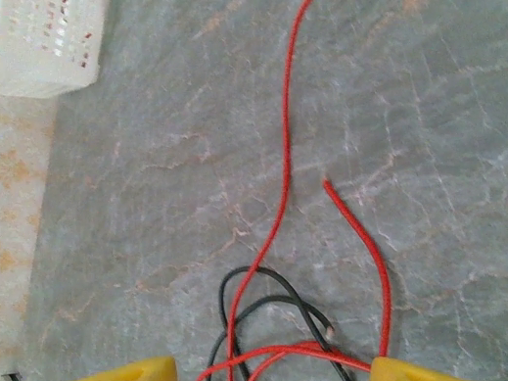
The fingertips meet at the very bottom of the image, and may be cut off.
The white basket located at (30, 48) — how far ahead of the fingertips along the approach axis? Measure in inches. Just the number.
13.3

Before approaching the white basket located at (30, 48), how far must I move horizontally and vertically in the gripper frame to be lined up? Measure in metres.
0.234 to the left, then 0.072 up

